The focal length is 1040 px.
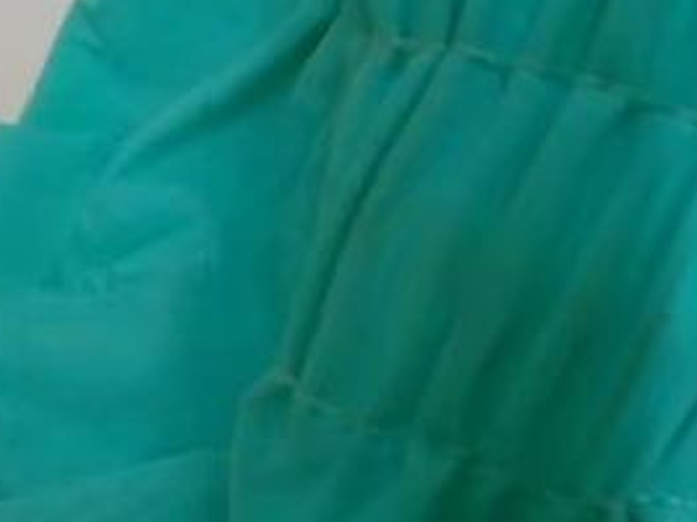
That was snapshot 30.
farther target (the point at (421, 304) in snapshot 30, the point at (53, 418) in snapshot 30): the point at (53, 418) in snapshot 30
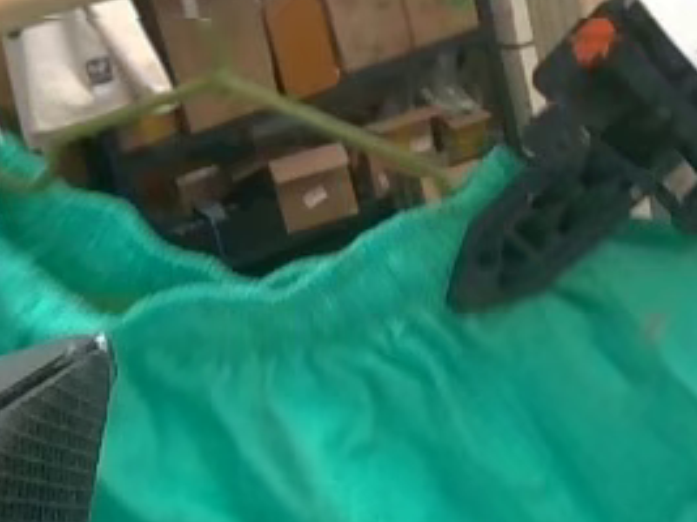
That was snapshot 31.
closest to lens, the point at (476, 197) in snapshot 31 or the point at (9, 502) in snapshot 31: the point at (9, 502) in snapshot 31
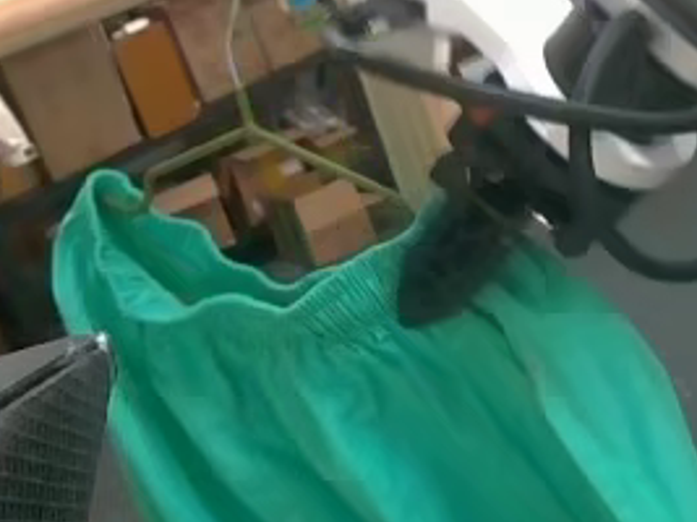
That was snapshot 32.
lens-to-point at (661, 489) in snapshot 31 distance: 11.4 inches
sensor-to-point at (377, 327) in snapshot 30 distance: 2.6 inches
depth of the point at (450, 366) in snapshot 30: 2.5 inches
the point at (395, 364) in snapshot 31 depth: 12.4 inches
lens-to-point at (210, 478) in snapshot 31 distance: 12.9 inches
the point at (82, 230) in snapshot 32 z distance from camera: 15.7 inches
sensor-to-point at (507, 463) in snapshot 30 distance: 2.4 inches
